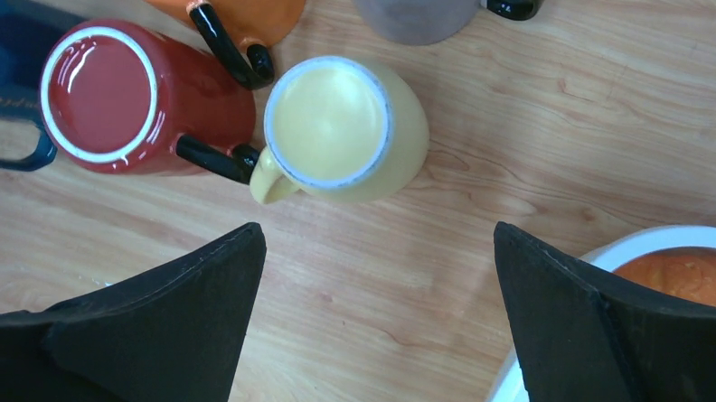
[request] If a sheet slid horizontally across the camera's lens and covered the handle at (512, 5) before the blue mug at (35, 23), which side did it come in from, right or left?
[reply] Right.
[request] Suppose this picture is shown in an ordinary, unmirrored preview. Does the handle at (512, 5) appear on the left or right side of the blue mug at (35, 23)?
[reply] Right.
